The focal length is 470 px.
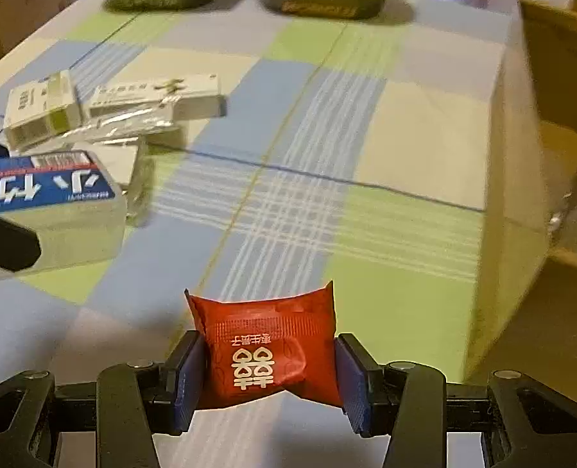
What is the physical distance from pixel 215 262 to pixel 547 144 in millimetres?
341

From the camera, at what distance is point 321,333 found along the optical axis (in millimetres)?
140

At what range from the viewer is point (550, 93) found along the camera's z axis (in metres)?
0.426

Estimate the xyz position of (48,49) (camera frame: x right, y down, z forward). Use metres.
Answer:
(-0.317, -0.245, 0.547)

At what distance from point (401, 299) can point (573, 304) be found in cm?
13.9

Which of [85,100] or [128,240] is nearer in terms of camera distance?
[128,240]

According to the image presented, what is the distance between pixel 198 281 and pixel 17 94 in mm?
301

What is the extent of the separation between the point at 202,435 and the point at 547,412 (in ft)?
0.688

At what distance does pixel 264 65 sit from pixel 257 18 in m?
0.129

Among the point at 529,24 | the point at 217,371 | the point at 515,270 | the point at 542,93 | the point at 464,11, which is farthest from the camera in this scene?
the point at 464,11

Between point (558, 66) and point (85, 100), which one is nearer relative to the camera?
point (558, 66)

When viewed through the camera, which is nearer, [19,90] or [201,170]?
[201,170]

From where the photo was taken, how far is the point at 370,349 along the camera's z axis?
286mm

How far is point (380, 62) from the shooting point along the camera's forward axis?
1.688 feet

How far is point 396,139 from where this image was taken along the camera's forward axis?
422 mm

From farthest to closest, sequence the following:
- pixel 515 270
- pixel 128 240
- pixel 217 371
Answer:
1. pixel 128 240
2. pixel 515 270
3. pixel 217 371

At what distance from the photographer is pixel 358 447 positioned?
9.59 inches

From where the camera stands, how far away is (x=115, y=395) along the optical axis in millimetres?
82

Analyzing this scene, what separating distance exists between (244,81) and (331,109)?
100mm

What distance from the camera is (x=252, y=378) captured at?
0.429ft

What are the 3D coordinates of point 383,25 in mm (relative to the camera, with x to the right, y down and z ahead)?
(127, -273, 582)

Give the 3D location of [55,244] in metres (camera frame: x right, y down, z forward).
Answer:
(-0.093, 0.004, 0.177)

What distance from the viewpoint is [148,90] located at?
428 mm
